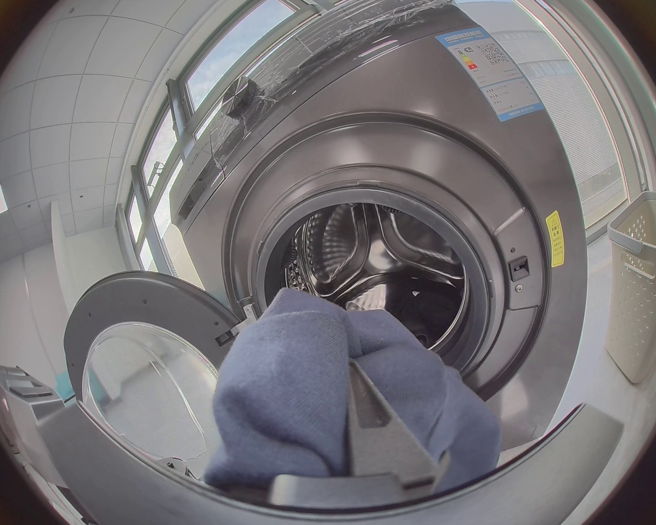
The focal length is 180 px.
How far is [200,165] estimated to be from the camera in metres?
0.247

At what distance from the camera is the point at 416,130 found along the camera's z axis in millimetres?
138

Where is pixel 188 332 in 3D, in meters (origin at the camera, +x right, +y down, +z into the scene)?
(-0.226, 0.113, 0.242)

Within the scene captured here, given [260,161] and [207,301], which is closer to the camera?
[260,161]

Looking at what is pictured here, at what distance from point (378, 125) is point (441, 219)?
10.9 centimetres

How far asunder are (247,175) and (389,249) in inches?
14.38

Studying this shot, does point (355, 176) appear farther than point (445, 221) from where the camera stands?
Yes

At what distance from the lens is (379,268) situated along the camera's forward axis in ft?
1.586

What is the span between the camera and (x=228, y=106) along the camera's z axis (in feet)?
0.582

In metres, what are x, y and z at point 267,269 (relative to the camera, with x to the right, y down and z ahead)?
(-0.088, 0.011, 0.258)

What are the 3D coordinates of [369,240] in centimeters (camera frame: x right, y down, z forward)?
(11.0, -5.6, 47.3)

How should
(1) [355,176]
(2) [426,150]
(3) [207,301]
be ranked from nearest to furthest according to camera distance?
(2) [426,150]
(1) [355,176]
(3) [207,301]

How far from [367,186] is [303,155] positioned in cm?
8.2

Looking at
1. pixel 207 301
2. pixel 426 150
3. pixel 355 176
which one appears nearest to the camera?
pixel 426 150

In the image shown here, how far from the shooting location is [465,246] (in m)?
0.151

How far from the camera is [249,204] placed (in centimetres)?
24.0

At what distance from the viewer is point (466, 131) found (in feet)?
0.388

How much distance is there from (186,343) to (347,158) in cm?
35.2

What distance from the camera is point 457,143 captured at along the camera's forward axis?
12.6 cm

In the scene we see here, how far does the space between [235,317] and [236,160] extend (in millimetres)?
253

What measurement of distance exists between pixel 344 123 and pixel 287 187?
0.098 m

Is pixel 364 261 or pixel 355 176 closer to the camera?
pixel 355 176

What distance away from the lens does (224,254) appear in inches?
11.45
